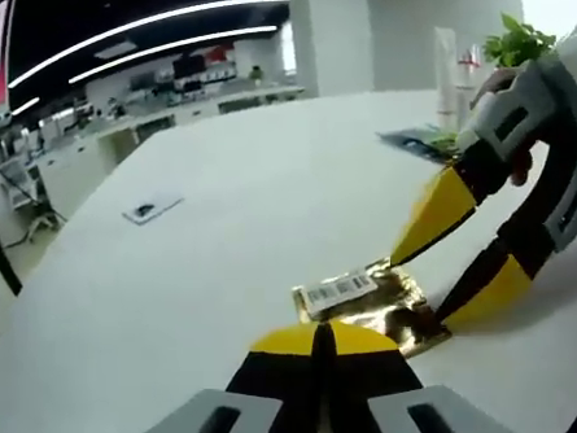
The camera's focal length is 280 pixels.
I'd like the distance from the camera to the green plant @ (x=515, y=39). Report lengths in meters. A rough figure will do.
about 0.59 m
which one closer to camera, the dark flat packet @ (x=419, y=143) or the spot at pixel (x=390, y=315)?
the spot at pixel (x=390, y=315)
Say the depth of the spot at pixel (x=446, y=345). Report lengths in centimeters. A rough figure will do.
about 10 cm
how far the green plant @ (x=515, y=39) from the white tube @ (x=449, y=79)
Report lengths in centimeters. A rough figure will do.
about 74 cm
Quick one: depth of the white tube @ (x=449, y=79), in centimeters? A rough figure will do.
about 35 cm
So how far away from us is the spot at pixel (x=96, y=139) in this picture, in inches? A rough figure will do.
about 79 in
